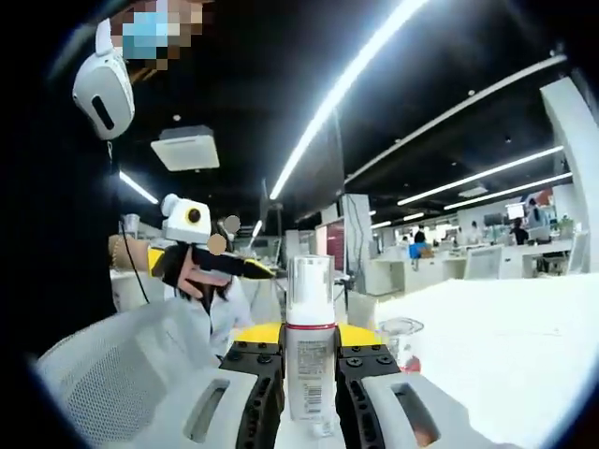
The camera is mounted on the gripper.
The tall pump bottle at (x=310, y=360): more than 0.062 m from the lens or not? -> Yes
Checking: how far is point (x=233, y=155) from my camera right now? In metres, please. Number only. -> 3.18
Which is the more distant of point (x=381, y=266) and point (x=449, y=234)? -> point (x=449, y=234)
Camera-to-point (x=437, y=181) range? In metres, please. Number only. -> 4.36
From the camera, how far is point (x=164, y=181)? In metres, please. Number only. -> 3.53
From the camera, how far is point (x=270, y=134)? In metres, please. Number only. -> 2.76
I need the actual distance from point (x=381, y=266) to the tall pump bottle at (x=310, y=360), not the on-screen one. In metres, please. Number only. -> 3.90
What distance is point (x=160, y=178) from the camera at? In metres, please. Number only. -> 3.33
